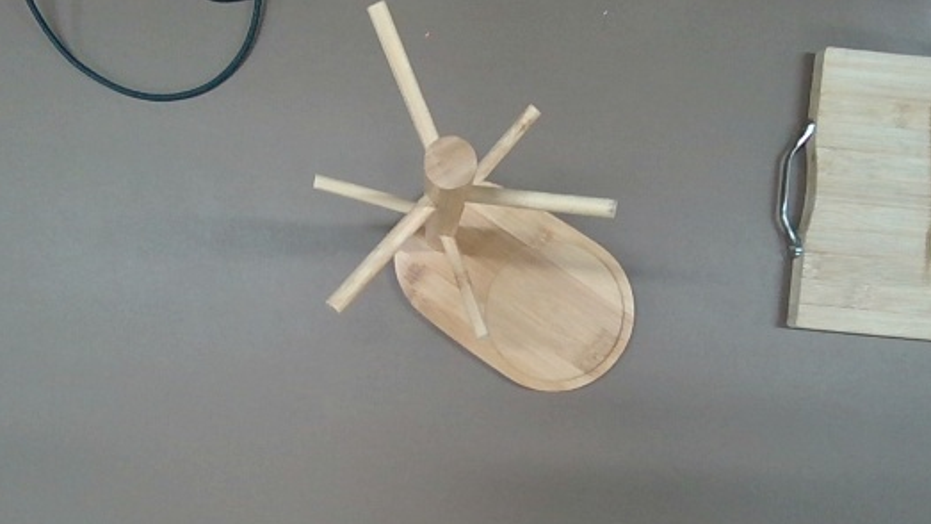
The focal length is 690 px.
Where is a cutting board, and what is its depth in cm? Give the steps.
Position in the image: (866, 278)
Opposite edges: (890, 336), (917, 58)
Size in the image = √((917 − 890)² + (336 − 58)²) = 279 px
Physical size ≈ 23.8 cm
Distance from the camera = focal length × physical size ÷ size in the image = 690 × 23.8 ÷ 279 = 58.9 cm
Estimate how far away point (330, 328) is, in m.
0.60
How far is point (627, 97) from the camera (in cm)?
59.9
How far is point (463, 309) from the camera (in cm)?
59.3
